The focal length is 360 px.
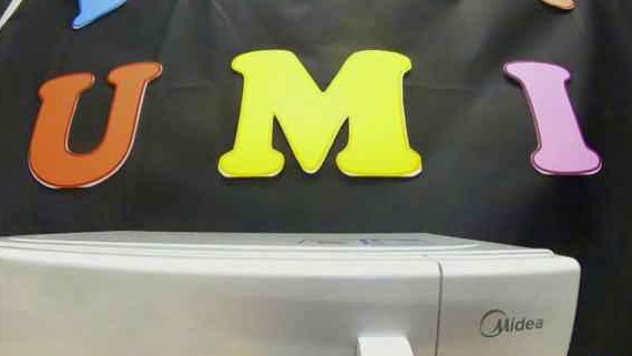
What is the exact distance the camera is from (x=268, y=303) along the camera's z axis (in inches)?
4.90

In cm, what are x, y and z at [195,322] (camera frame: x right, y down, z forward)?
(-4.9, 6.3, 12.4)

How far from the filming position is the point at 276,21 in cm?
64.9

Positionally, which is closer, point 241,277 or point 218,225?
point 241,277

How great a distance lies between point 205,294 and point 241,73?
56.4cm

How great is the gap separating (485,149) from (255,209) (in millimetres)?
394

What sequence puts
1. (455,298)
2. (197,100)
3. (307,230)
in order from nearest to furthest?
(455,298) < (307,230) < (197,100)

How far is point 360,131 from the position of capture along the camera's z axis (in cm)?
57.6

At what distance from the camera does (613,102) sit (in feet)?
1.86

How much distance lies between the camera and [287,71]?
24.20 inches

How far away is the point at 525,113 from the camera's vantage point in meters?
0.56

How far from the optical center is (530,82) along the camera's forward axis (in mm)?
581

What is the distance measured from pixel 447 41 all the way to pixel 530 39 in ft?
0.68

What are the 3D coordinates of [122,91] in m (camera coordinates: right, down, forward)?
(-0.372, -0.205, 0.602)

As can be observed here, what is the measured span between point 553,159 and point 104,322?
666 millimetres

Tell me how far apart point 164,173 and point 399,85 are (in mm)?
436

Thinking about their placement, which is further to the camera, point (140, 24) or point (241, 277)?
point (140, 24)

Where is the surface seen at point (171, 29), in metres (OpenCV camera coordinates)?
(-0.300, -0.364, 0.643)

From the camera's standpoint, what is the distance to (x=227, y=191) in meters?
0.56

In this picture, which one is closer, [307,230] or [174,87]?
[307,230]

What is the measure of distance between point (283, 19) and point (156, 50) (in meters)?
0.26

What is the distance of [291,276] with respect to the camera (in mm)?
126

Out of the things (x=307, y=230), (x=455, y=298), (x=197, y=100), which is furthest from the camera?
(x=197, y=100)
